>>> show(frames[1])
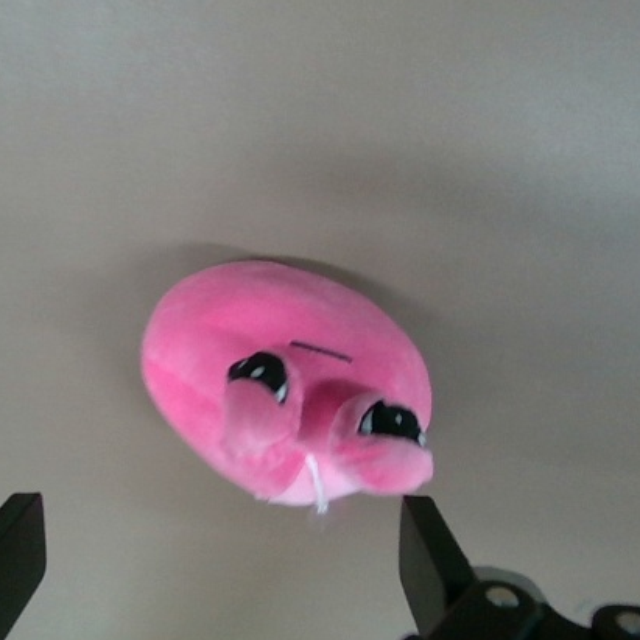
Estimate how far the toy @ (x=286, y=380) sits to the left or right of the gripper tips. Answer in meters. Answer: right: 0.023
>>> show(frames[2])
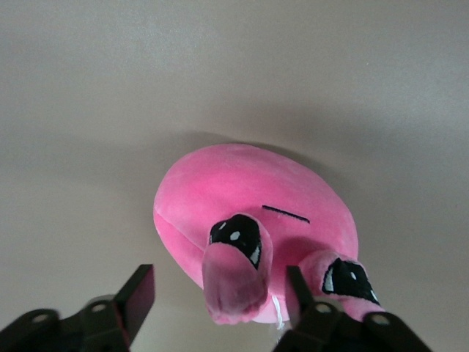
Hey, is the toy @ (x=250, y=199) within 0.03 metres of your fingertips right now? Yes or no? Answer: No
